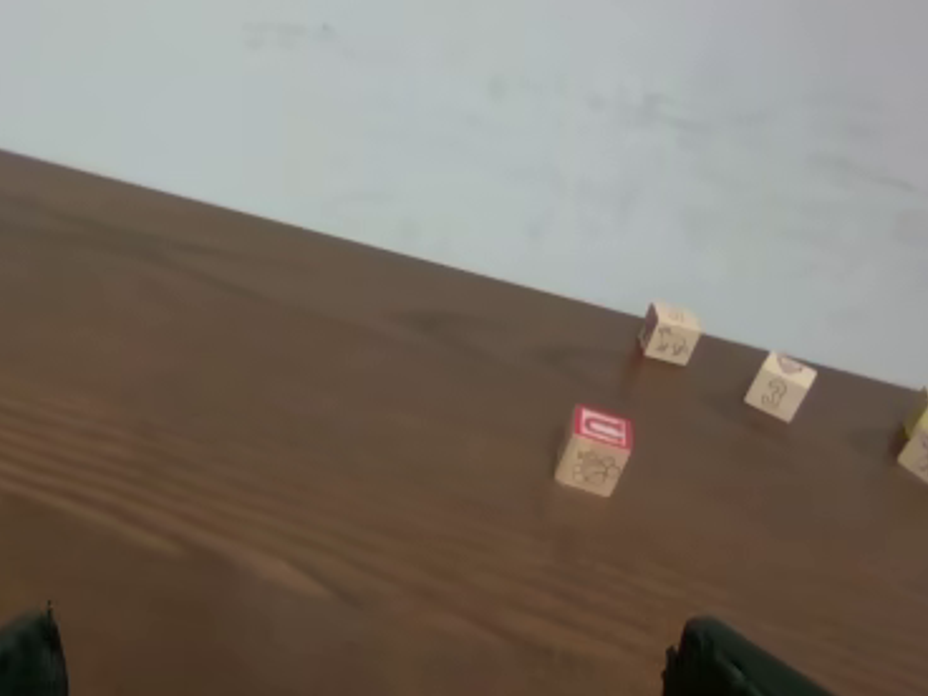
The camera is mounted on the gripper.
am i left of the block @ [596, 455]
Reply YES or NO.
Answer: YES.
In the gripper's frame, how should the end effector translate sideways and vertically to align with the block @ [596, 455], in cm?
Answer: right 11.2, down 14.4
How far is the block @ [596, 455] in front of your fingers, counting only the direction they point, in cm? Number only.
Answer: 27.5
